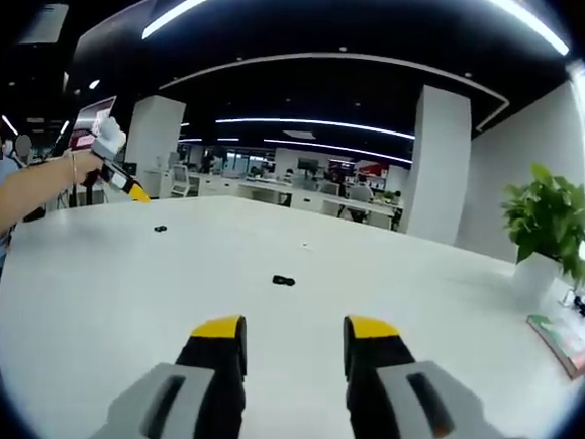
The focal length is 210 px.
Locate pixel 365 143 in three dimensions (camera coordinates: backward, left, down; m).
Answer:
(-3.808, -1.397, -1.483)

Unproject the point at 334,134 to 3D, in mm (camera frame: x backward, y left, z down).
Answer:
(-3955, -830, -1690)

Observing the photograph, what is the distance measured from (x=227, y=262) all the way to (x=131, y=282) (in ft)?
0.545

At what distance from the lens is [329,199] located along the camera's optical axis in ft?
7.293

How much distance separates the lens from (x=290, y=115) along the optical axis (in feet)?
12.602

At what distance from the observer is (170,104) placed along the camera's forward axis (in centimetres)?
350.4

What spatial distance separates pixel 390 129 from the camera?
329.8 centimetres

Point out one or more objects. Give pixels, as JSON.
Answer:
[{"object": "book", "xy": [556, 333]}]

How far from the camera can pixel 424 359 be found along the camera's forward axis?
0.161 metres

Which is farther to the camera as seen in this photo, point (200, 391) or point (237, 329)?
point (237, 329)

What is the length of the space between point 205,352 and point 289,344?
0.134 meters

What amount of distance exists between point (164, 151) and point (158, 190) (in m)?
0.894

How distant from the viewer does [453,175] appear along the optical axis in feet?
5.682

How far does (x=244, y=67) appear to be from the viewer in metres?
2.478

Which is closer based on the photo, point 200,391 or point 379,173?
point 200,391

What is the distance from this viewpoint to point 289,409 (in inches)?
4.26

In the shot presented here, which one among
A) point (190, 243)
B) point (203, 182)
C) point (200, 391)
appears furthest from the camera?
point (203, 182)

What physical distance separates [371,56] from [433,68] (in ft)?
2.236
